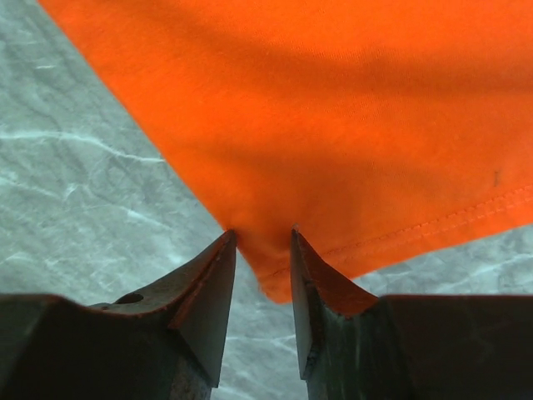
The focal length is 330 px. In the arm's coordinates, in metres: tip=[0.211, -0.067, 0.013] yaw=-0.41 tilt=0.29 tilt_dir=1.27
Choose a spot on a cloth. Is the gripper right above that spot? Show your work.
Cloth: at (369, 124)
Where the gripper would land: (261, 237)
Error right in the image: about 0.041 m
Error up in the image: about 0.055 m
Image right, in the arm's axes = (cos(yaw), sin(yaw)) = (cos(-0.41), sin(-0.41)) = (0.917, -0.399)
Image up, in the arm's axes = (-sin(yaw), cos(yaw)) = (0.399, 0.917)
Move = error right * image right + error up * image up = 0.041 * (0.917, -0.399) + 0.055 * (0.399, 0.917) = (0.060, 0.034) m
Target = tip + move = (0.211, -0.067) + (0.060, 0.034) = (0.271, -0.033) m
Distance to move = sqrt(0.060^2 + 0.034^2) = 0.069 m
Lined up (within 0.02 m)? 0.069 >= 0.02, so no
